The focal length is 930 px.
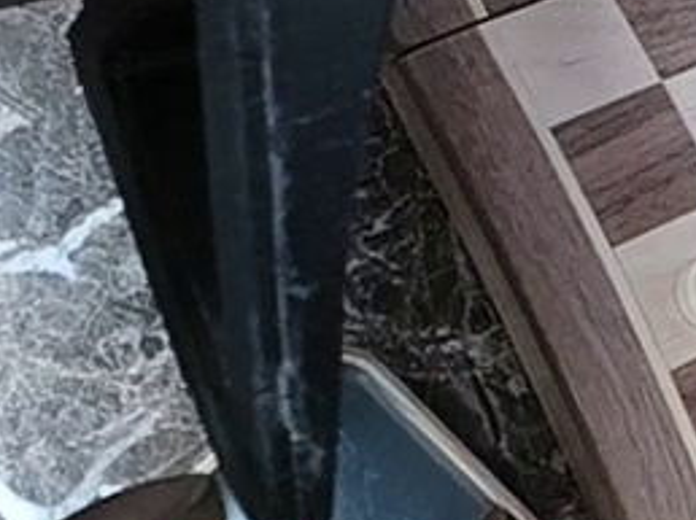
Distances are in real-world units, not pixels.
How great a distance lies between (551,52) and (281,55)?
145mm

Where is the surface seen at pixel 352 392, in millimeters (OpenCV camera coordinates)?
(1, 31, 213)

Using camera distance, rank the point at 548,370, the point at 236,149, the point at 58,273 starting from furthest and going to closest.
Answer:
the point at 58,273, the point at 548,370, the point at 236,149

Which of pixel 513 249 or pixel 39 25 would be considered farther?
pixel 39 25

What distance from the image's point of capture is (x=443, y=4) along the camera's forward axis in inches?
8.16

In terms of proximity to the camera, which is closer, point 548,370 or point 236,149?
point 236,149

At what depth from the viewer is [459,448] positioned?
8.02 inches

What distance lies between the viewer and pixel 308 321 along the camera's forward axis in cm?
8.1

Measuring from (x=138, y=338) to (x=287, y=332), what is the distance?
14.4cm

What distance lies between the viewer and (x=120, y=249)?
0.727 ft

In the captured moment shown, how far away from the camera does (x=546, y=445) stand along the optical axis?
21.3 cm

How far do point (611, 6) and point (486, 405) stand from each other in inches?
3.89

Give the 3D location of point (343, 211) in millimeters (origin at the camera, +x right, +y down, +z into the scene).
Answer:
(0, -4, 80)

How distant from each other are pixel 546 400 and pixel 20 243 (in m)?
0.133

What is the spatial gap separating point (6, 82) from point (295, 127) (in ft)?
0.593

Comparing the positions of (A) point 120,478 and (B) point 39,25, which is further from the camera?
(B) point 39,25

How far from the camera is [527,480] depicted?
0.695ft

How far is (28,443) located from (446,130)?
0.123 m

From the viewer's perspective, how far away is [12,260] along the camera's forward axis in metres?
0.221

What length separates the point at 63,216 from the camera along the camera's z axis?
22.3cm

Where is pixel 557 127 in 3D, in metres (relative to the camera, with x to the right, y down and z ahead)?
(0.046, -0.030, 0.202)

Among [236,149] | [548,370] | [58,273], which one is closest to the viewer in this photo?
[236,149]

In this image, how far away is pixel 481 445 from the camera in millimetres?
213
